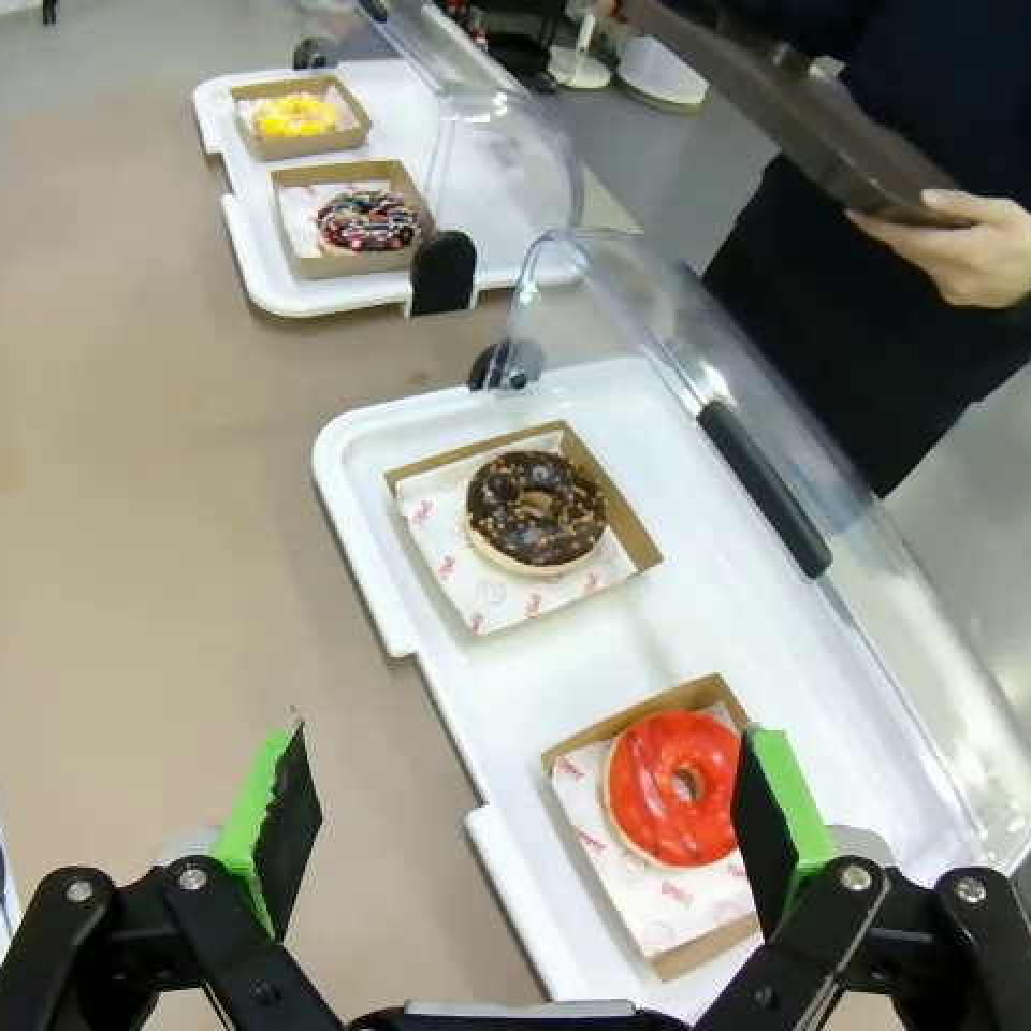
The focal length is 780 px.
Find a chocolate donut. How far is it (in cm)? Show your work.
Location: (538, 510)
Opposite edges: (467, 513), (604, 513)
Apparent size = 604 − 467 = 137 px
True size ≈ 9.1 cm
Distance from the camera = focal length × true size ÷ apparent size = 780 × 9.1 ÷ 137 = 51.8 cm
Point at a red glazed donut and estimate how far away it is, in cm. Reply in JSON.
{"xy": [671, 763], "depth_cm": 41.7}
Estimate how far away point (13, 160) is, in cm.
66.7
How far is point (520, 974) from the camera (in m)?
0.375
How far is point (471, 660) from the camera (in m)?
0.466
